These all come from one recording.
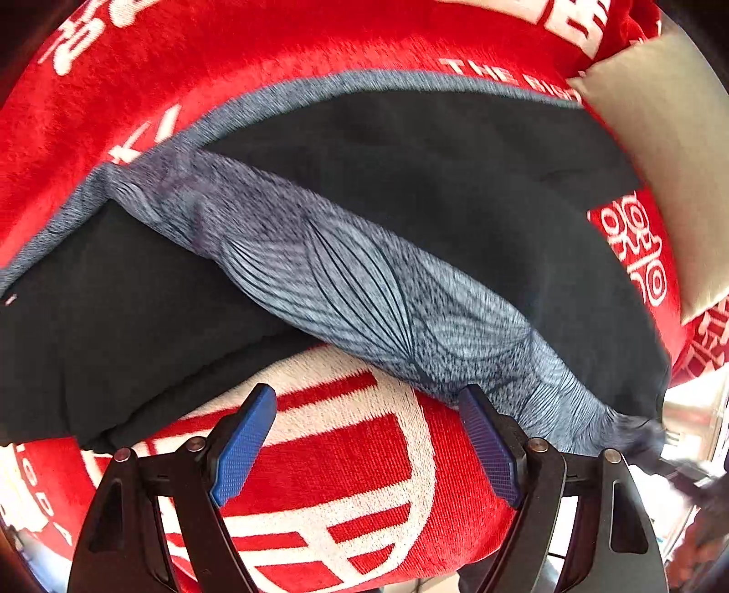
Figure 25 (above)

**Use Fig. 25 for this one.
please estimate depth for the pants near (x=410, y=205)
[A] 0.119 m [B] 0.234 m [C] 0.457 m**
A

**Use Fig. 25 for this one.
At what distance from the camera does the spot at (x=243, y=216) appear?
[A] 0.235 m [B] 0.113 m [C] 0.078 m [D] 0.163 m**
B

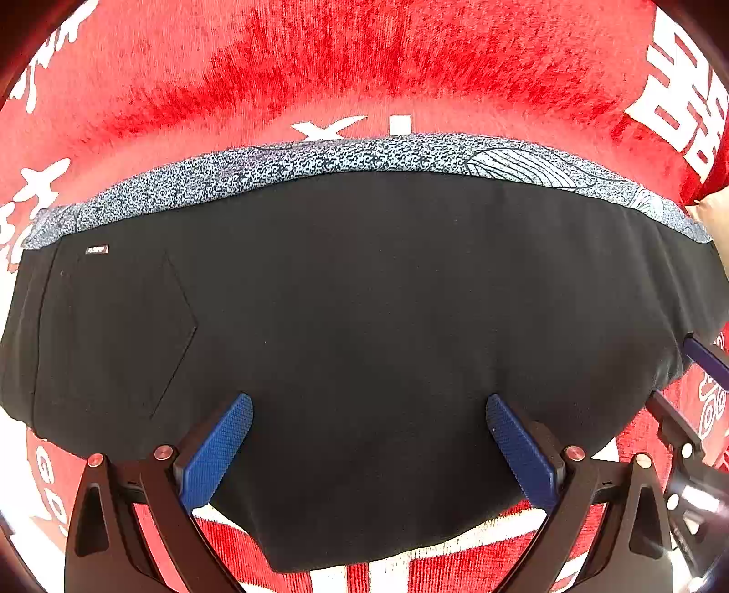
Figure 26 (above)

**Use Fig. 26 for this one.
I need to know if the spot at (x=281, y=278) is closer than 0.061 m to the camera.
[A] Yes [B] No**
B

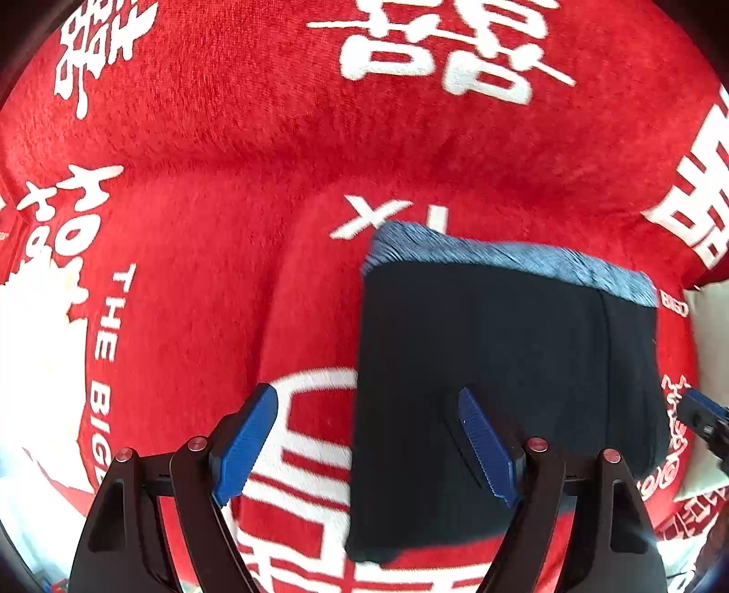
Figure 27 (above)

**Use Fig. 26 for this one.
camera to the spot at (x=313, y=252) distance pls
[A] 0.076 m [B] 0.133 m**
B

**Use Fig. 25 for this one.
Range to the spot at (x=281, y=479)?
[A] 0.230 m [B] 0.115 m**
B

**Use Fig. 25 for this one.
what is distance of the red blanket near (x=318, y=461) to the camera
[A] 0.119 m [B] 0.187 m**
A

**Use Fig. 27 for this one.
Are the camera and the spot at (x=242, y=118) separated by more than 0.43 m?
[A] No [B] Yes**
A

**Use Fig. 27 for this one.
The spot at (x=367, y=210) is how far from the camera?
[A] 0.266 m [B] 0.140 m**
A

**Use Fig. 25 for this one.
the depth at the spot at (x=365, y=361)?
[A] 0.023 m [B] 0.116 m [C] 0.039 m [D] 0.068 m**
B

